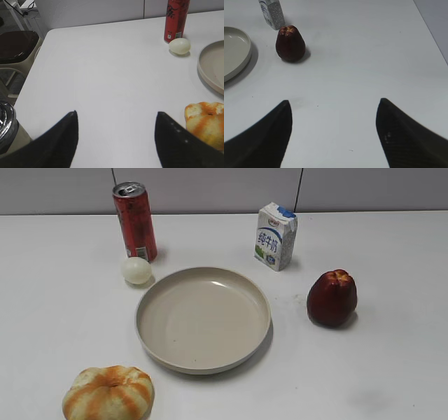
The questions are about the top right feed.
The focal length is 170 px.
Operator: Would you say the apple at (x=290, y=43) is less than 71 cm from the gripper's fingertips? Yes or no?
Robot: Yes
